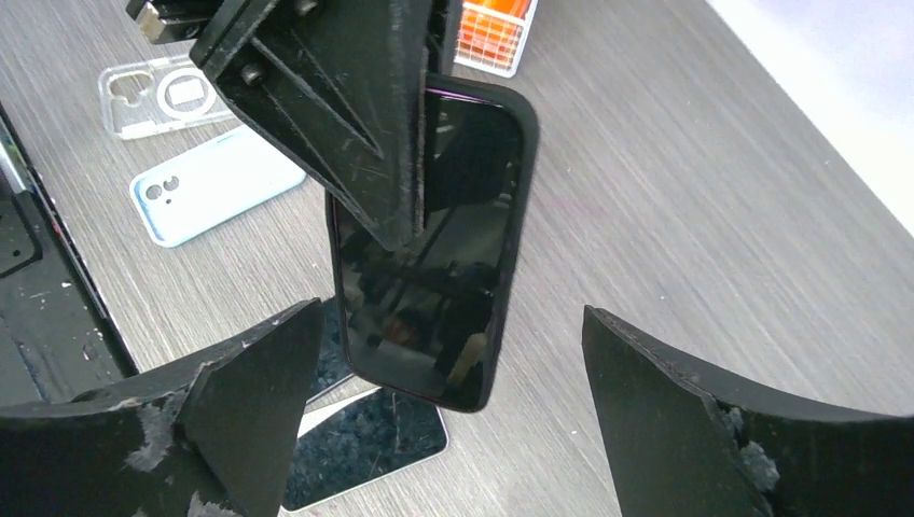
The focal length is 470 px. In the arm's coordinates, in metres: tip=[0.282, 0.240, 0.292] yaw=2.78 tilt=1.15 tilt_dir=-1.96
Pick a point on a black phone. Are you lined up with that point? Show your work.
Black phone: pixel (424, 293)
Where the gripper would land if lowered straight down: (444, 329)
Error right in the picture ≈ -0.009 m
Error up in the picture ≈ 0.014 m
Picture right, in the arm's axes = (cos(yaw), sin(yaw)) = (cos(2.78), sin(2.78)) = (-0.935, 0.354)
Picture up, in the arm's axes = (-sin(yaw), cos(yaw)) = (-0.354, -0.935)
Move = error right × picture right + error up × picture up = -0.009 × (-0.935, 0.354) + 0.014 × (-0.354, -0.935) = (0.003, -0.016) m
Goal = tip + move = (0.282, 0.240) + (0.003, -0.016) = (0.285, 0.224) m
Distance to move = √(0.003² + (-0.016)²) = 0.016 m
Lined up (within 0.02 m)? 0.016 < 0.02, so yes
